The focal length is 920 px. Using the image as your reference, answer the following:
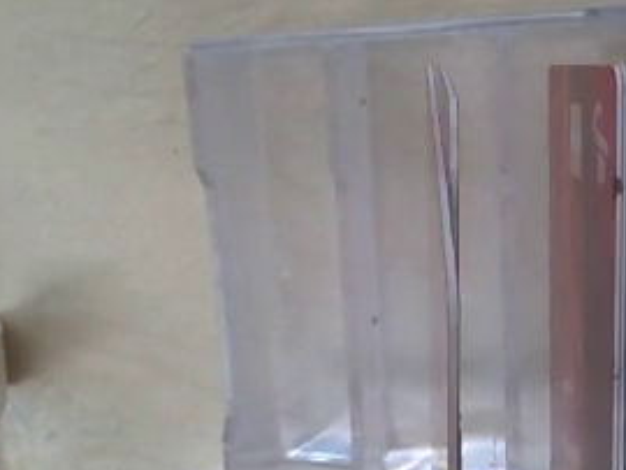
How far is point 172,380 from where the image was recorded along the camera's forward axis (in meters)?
0.25

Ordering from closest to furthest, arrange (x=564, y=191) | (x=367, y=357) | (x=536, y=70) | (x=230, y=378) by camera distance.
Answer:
1. (x=564, y=191)
2. (x=536, y=70)
3. (x=367, y=357)
4. (x=230, y=378)

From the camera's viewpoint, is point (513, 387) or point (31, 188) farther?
point (31, 188)

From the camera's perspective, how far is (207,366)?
0.24 meters

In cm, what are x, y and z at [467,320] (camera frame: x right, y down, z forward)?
(3.5, 1.9, 20.3)

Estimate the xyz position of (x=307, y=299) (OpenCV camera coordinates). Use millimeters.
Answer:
(-1, 16, 226)

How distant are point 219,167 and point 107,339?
0.06 m

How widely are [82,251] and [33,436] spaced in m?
0.06

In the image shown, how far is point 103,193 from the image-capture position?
25.1 centimetres

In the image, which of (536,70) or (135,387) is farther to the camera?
(135,387)

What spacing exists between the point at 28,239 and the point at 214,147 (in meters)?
0.07

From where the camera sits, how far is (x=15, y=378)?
0.28 metres

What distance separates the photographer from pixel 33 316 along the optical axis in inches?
10.67

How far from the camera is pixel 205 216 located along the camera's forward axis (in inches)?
9.34

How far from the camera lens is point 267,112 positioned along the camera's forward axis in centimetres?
22.3

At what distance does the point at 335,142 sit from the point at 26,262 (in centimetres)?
10.4

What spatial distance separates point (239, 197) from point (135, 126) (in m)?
0.03

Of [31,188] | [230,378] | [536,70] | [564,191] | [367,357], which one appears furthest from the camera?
[31,188]

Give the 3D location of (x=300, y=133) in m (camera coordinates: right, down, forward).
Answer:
(-0.002, -0.024, 0.220)

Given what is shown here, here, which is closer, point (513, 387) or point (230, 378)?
point (513, 387)

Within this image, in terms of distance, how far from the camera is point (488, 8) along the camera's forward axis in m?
0.19

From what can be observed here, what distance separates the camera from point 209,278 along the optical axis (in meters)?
0.24

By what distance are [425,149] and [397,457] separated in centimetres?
7.5
